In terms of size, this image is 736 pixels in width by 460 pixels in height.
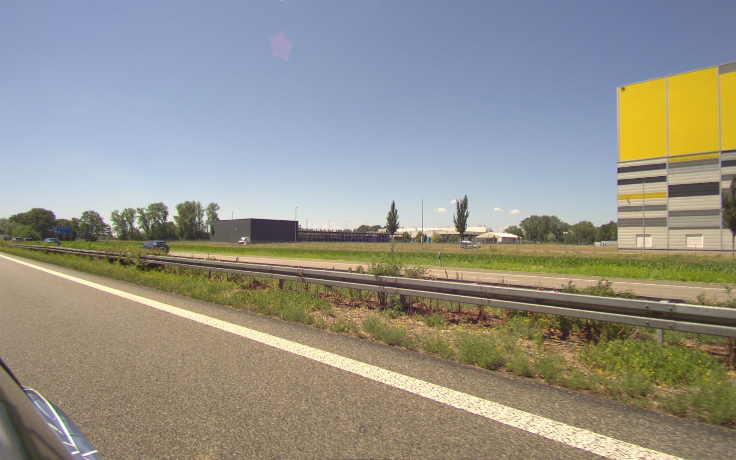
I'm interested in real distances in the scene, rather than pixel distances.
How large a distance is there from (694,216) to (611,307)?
72726mm

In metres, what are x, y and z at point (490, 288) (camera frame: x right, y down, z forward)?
(1.95, 0.88, 5.80)

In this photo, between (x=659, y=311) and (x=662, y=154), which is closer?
(x=659, y=311)

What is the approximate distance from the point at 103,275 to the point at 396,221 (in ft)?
208

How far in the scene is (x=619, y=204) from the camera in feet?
215

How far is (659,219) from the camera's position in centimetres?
6208

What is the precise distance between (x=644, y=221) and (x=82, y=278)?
213 feet

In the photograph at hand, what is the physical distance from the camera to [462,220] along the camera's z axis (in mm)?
65918

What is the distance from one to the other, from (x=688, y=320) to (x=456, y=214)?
63.4 meters

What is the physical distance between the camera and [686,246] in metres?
59.6

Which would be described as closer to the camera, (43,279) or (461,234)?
(43,279)

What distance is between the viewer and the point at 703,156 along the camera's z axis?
58.6 metres

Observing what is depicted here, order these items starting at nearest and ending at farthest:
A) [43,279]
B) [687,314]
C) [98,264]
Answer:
[687,314] → [43,279] → [98,264]

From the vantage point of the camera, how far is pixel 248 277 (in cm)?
1269

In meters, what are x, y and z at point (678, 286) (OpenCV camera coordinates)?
(12.03, 2.15, 14.53)

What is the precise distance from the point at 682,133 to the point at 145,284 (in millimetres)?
77024

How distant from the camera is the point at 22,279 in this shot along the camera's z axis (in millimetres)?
13633

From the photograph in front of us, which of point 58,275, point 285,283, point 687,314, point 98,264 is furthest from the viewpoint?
point 98,264

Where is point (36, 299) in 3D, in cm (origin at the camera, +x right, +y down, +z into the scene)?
(-769, 161, 902)

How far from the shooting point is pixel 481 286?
591 cm

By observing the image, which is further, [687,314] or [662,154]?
[662,154]

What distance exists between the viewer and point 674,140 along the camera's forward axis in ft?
201

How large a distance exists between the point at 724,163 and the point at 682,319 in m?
73.7
